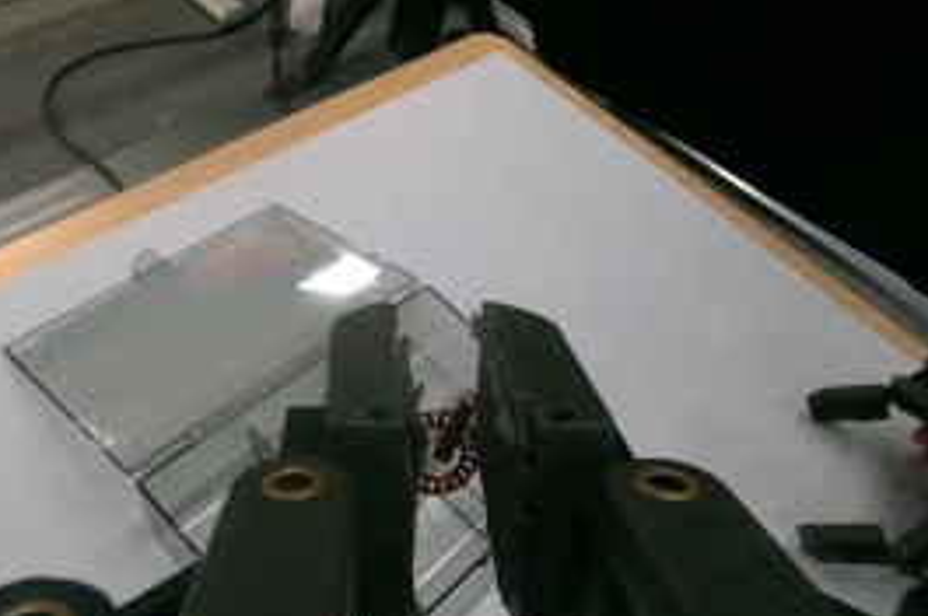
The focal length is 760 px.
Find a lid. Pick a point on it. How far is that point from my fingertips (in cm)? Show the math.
Where the fingertips would meet: pixel (456, 402), depth ≈ 11.2 cm
Lid: pixel (162, 355), depth ≈ 40.5 cm
Ahead = object depth - fingertip depth = 40.5 - 11.2 = 29.3 cm
Right of the fingertips ≈ -13.0 cm
Down from the fingertips ≈ -2.0 cm
Distance = √(ahead² + right² + down²) = √(29.3² + (-13.0)² + (-2.0)²) = 32.1 cm
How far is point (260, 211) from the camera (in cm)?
47.5
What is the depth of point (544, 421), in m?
0.08
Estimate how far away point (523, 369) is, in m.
0.09
